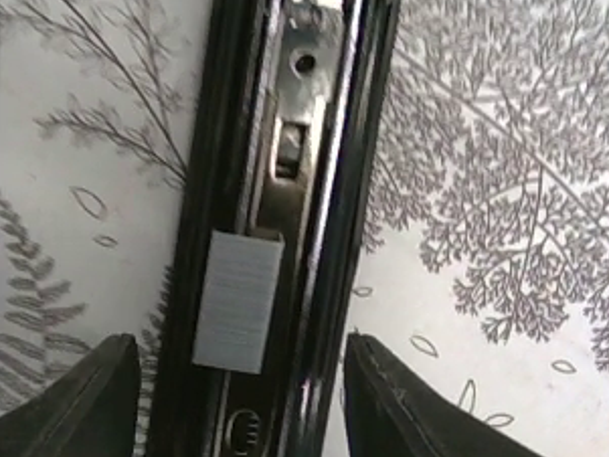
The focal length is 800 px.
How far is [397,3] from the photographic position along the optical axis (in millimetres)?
159

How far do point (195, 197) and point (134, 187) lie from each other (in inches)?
0.70

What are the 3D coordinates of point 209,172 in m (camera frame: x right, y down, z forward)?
(-0.019, -0.011, 0.154)

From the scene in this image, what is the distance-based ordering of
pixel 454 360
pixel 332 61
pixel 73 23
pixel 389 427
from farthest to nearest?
pixel 454 360 > pixel 73 23 > pixel 332 61 > pixel 389 427

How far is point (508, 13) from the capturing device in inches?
6.67

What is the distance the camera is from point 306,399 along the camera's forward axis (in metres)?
0.157

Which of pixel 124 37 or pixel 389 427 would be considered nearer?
pixel 389 427

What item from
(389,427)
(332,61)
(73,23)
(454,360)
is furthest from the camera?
(454,360)

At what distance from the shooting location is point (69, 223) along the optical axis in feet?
0.562

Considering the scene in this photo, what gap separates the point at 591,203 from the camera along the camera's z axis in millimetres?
179

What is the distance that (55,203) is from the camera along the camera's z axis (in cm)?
17.0

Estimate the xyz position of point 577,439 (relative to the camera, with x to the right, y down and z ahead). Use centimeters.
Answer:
(6.4, 5.0, 19.0)

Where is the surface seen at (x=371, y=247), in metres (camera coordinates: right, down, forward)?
(0.014, 0.004, 0.177)

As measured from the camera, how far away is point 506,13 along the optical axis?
16.9 centimetres

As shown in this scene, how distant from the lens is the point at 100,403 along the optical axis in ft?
0.351

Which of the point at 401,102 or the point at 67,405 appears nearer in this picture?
the point at 67,405

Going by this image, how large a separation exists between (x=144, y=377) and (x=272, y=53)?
81 mm

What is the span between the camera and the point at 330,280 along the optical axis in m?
0.154

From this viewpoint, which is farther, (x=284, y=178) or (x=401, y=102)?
(x=401, y=102)

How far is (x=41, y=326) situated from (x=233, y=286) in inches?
2.24

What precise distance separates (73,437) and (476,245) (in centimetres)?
11.1

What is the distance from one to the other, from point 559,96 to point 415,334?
60 mm

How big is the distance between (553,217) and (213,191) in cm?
7.7
